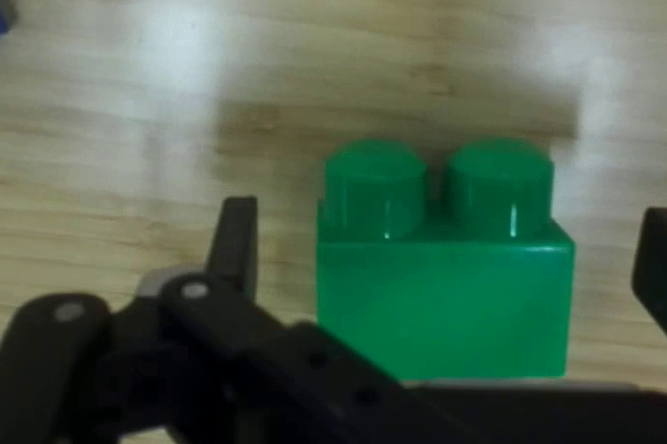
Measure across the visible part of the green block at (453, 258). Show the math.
Physical size ≈ 6.6 cm
Endpoints: (315, 260), (574, 258)
Size in pixels = √((574 - 315)² + (260 - 258)²) = 259 px
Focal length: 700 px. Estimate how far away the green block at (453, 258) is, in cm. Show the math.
Depth = focal length × physical size / size in pixels = 700 × 6.6 / 259 = 17.8 cm
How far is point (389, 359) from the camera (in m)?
0.187
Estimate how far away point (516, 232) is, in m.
0.180
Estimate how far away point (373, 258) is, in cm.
17.9
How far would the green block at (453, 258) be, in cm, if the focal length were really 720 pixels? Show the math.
Depth = focal length × physical size / size in pixels = 720 × 6.6 / 259 = 18.3 cm
